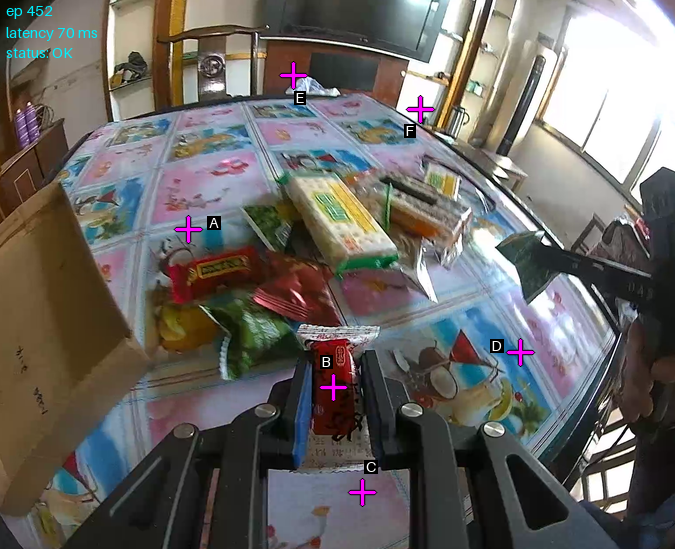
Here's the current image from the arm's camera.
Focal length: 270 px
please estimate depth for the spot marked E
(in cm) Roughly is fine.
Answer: Around 132 centimetres.
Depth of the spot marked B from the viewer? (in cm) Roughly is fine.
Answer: Around 10 centimetres.
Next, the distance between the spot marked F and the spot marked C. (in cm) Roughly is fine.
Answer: Around 249 centimetres.
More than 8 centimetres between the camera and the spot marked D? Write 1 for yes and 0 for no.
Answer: 1
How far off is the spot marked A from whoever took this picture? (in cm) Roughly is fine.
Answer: Around 22 centimetres.
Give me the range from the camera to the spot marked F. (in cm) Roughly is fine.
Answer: Around 194 centimetres.
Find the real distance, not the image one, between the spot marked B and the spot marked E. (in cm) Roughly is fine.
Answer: Around 178 centimetres.
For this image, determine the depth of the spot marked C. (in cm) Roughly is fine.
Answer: Around 11 centimetres.
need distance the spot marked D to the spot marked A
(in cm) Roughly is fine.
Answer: Around 32 centimetres.
